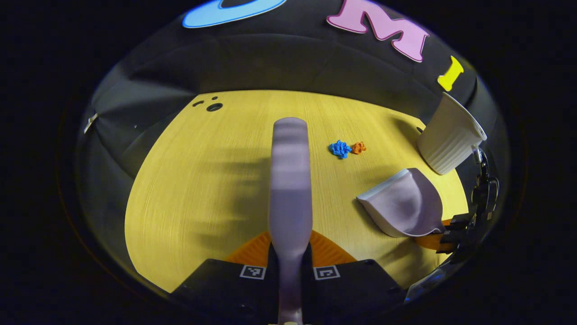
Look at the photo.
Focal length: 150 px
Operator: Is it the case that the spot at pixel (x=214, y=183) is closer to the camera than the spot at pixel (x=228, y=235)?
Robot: no
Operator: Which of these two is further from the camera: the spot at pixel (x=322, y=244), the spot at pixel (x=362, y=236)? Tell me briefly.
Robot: It's the spot at pixel (x=362, y=236).
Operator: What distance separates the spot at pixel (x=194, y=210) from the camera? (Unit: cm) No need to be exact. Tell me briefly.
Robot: Depth: 20 cm.
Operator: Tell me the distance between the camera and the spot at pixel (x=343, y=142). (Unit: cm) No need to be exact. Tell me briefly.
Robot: 30 cm or so.
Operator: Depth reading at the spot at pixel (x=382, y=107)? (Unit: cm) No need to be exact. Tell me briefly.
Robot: 48 cm, roughly.
